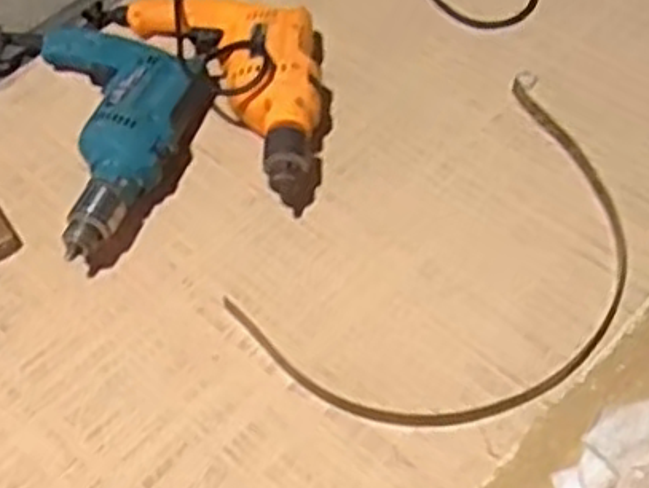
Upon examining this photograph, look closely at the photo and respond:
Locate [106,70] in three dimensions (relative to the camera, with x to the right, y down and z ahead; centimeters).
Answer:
(-21.0, -16.6, 88.7)

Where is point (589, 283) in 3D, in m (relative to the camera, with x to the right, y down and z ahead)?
(0.216, 0.032, 0.772)

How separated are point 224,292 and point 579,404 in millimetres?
299

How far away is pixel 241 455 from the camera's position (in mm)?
703

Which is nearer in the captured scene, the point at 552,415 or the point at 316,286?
the point at 552,415

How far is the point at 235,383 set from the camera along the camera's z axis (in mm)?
741

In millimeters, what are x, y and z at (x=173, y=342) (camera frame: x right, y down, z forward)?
(-125, 81, 762)

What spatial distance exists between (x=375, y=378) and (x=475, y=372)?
78 millimetres

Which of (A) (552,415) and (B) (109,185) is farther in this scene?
(B) (109,185)

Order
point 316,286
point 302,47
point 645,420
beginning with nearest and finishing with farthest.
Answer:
point 645,420
point 316,286
point 302,47

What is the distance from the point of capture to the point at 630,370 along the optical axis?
72.6cm

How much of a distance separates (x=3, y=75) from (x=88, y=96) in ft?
0.352

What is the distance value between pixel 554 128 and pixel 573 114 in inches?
0.93

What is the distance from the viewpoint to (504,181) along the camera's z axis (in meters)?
0.849

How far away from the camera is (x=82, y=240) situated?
77.4 cm

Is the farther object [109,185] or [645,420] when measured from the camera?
[109,185]

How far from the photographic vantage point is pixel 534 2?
3.193 ft

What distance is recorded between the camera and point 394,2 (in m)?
0.991

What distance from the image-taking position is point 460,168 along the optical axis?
86.0 cm

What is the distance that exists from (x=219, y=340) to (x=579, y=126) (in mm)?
388

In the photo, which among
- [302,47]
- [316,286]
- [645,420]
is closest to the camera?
[645,420]

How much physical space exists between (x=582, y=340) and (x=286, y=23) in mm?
401

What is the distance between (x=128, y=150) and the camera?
804mm
